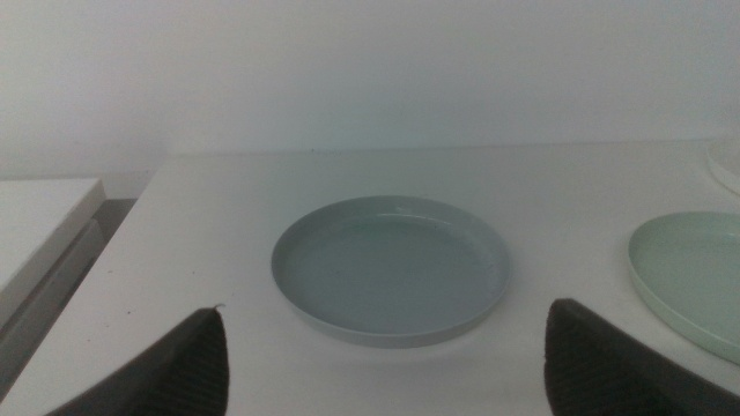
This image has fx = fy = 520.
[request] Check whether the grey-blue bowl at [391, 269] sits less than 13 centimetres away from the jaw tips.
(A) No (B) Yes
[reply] (A)
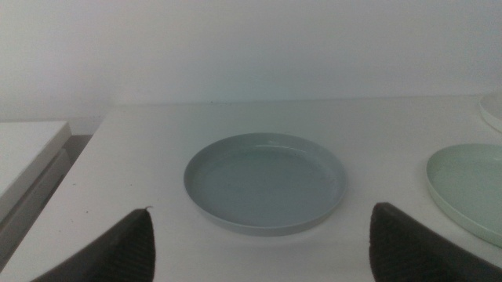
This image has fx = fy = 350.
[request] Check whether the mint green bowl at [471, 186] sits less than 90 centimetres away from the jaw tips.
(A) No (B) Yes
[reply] (B)
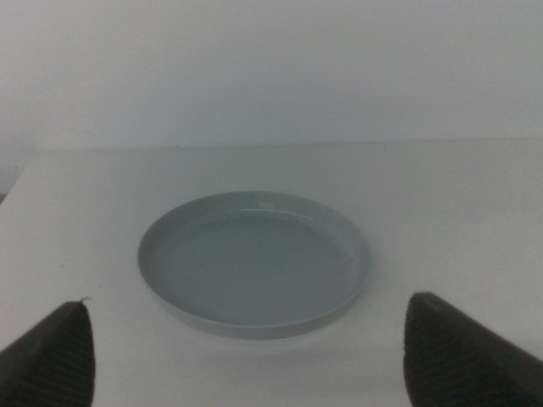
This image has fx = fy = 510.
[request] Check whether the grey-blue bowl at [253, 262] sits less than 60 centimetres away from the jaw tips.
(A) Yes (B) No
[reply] (A)
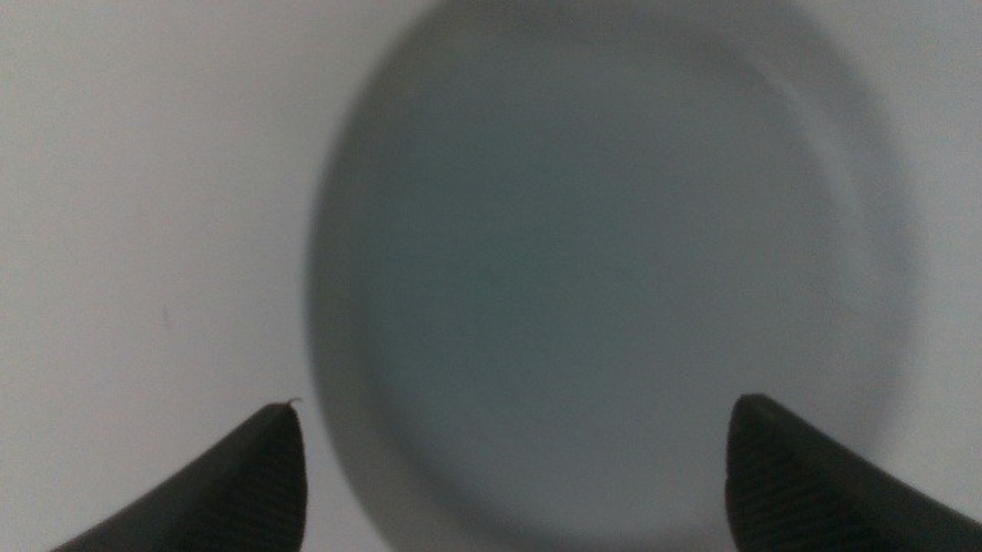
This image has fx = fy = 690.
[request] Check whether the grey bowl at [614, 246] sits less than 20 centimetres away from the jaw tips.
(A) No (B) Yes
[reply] (B)
